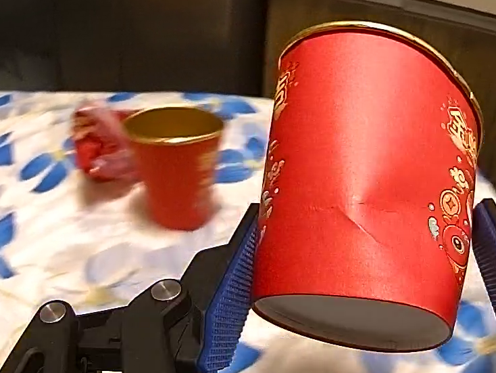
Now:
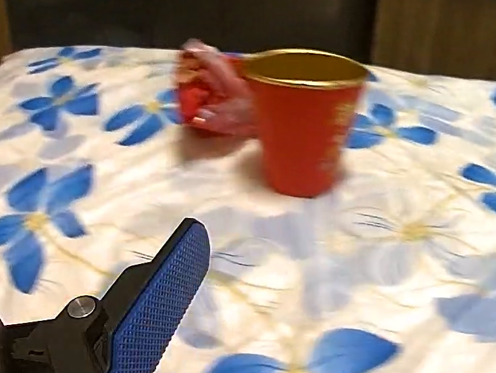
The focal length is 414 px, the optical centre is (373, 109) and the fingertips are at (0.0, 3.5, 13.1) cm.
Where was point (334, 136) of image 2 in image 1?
[203, 179]
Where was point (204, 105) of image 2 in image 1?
[97, 156]
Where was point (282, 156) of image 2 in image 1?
[162, 198]
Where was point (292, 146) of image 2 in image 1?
[170, 190]
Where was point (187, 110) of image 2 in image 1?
[84, 161]
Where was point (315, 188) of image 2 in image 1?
[192, 223]
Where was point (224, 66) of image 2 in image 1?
[112, 119]
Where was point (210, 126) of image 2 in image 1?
[104, 173]
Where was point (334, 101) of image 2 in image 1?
[198, 152]
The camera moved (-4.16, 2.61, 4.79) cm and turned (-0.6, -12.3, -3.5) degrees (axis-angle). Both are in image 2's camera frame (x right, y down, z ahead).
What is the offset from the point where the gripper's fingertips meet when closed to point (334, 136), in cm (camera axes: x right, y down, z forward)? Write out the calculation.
In image 1: (203, 179)
Lens distortion: too large to triangulate
Estimated depth ≈ 25.8 cm
Right of the camera = (x - centre x) × depth / focal length = (334 - 373) × 25.8 / 414 = -2.4 cm
Down from the camera = (y - centre y) × depth / focal length = (136 - 109) × 25.8 / 414 = 1.7 cm
Offset = (right, down, depth) - fingertips = (-2.4, 1.7, 25.8) - (0.0, 3.5, 13.1) = (-2.4, -1.8, 12.7) cm
Would closing now pinch that exact spot? no
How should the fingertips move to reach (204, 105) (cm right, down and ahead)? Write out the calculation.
In image 1: (97, 156)
Lens distortion: too large to triangulate
Estimated depth ≈ 27.7 cm
Right of the camera ≈ -12.0 cm
Down from the camera ≈ -0.3 cm
Offset = (right, down, depth) - fingertips = (-12.0, -0.3, 27.7) - (0.0, 3.5, 13.1) = (-12.0, -3.8, 14.6) cm
Would closing now pinch that exact spot? no
